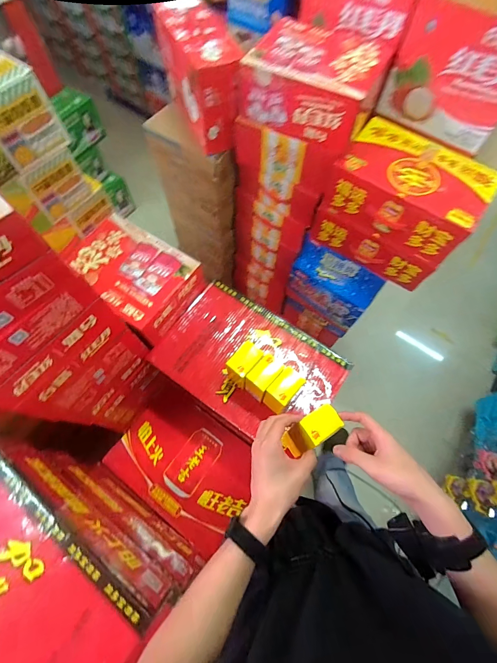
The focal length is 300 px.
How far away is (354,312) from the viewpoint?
1.001 meters

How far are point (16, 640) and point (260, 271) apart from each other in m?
1.149

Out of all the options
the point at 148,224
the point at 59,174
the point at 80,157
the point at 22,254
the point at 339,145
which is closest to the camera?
the point at 22,254

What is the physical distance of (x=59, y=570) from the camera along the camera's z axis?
1.438 feet

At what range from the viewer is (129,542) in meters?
0.546

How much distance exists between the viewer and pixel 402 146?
73.5cm

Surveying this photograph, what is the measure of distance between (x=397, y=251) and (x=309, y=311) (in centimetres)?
51.4

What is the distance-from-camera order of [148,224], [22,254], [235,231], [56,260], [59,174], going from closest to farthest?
[22,254]
[56,260]
[59,174]
[235,231]
[148,224]

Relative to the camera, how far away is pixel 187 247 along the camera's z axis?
4.425ft

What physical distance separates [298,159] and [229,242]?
1.546ft

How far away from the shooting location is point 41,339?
407 millimetres

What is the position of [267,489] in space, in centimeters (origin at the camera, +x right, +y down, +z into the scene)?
(2.7, 22.0, 41.8)

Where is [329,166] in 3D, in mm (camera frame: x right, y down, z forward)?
(196, -399, 725)

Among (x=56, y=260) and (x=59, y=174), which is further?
(x=59, y=174)

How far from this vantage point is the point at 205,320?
0.742 m

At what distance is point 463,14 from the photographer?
554mm

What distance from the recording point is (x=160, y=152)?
944mm

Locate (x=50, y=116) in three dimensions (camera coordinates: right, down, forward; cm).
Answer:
(-34.2, -37.2, 51.9)

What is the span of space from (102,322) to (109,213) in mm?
375

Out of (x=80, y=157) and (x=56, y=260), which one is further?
(x=80, y=157)

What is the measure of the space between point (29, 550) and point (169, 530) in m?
0.355

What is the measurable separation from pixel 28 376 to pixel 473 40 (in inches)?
38.43

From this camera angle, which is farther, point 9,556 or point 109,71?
point 109,71
